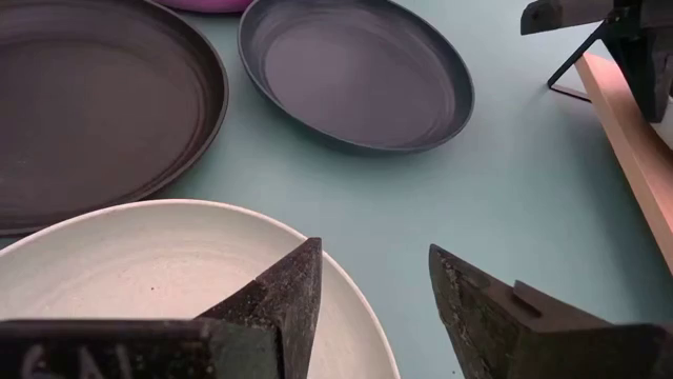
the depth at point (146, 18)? Approx. 24.7cm
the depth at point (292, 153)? Approx. 23.8cm
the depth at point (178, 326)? Approx. 3.6cm
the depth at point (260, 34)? Approx. 27.1cm
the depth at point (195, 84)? Approx. 23.7cm
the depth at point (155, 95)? Approx. 22.9cm
